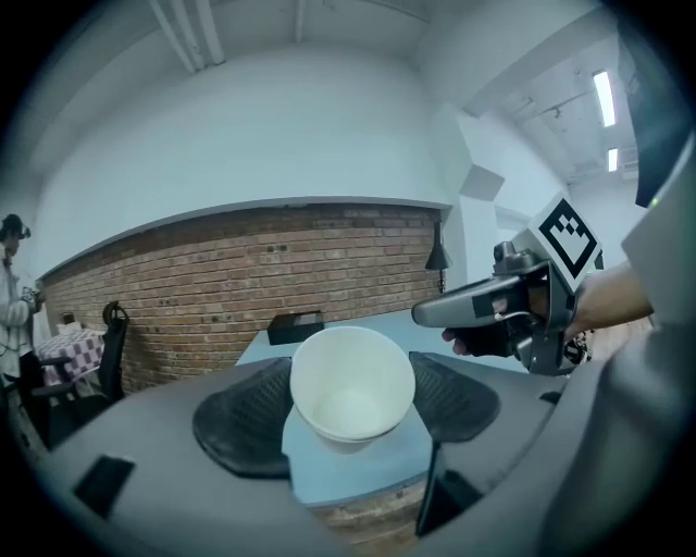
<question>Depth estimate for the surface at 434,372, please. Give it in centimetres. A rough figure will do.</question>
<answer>7 cm.</answer>
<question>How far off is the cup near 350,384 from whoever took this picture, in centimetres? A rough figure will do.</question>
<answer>9 cm.</answer>
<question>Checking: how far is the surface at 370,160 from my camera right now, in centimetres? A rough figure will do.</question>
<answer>80 cm.</answer>
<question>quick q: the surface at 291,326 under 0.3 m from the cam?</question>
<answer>No.</answer>
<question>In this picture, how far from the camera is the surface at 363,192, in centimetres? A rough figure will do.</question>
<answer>80 cm.</answer>
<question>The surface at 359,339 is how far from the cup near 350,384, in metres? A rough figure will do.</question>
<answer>0.03 m.</answer>
